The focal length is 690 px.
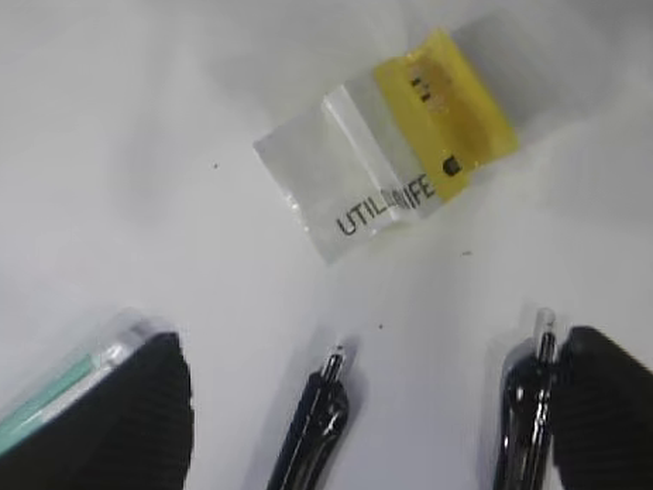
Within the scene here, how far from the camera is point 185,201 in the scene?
217 mm

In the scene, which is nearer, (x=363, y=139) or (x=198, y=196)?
(x=363, y=139)

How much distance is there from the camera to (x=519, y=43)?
19.0 centimetres

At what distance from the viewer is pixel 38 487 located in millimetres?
76

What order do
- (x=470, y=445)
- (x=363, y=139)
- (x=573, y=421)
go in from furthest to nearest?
(x=470, y=445), (x=363, y=139), (x=573, y=421)

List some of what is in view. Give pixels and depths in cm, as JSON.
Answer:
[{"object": "waste paper", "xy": [388, 146], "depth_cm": 17.2}]

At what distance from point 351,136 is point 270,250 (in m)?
0.054

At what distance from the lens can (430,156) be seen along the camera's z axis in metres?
0.175

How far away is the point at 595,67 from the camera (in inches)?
7.37

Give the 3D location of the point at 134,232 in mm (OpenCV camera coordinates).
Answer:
(-60, -4, 222)

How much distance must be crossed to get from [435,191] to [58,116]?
0.121m

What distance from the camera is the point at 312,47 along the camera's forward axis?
200 mm

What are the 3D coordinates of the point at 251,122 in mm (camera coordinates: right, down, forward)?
(-22, -37, 208)

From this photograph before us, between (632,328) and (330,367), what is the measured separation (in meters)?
0.091

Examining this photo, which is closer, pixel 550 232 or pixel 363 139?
pixel 363 139

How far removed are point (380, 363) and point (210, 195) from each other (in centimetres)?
7.4

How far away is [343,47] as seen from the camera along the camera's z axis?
7.81 inches

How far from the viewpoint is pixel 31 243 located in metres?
0.229
